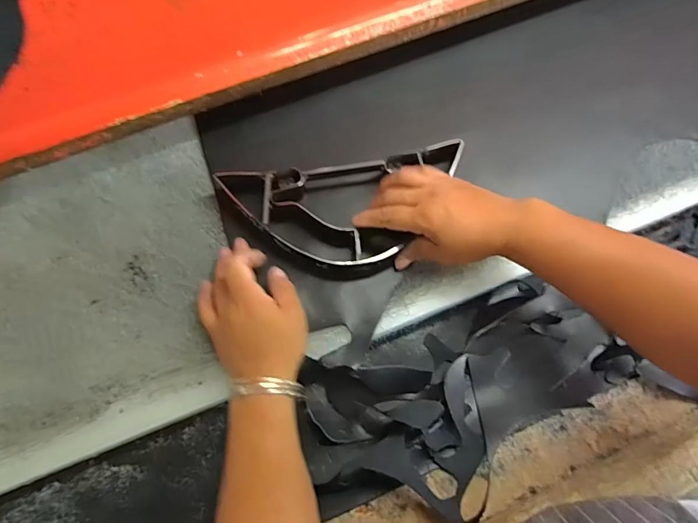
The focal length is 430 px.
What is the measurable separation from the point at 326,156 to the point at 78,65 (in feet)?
0.885

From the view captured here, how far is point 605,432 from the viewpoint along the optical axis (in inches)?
17.00

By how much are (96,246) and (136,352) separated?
127 millimetres

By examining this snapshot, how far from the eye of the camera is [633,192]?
0.499 m

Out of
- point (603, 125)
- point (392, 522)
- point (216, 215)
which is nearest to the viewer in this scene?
point (392, 522)

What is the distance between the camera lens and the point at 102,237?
465mm

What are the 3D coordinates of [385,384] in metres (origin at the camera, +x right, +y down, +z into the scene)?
(0.037, 0.126, 0.443)

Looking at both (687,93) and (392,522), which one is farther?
(687,93)

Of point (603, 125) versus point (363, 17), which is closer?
point (363, 17)

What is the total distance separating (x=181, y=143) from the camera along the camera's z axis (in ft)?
1.638

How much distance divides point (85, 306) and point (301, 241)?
0.743 feet

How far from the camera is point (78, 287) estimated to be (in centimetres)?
44.5

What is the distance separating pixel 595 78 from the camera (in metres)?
0.532

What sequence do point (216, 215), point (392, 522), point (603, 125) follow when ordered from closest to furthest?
point (392, 522)
point (216, 215)
point (603, 125)

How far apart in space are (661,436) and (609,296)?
0.185 meters

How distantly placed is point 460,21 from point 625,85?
218mm

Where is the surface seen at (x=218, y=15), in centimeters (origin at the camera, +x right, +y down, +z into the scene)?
(-12.2, -23.1, 40.6)

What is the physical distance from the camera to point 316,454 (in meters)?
0.431

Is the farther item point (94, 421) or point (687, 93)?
point (687, 93)

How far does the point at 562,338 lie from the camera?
18.43 inches

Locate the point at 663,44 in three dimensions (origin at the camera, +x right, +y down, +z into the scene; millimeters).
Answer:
(384, -265, 529)

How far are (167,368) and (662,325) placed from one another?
429 millimetres

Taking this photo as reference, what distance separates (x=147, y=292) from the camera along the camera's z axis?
1.480 ft
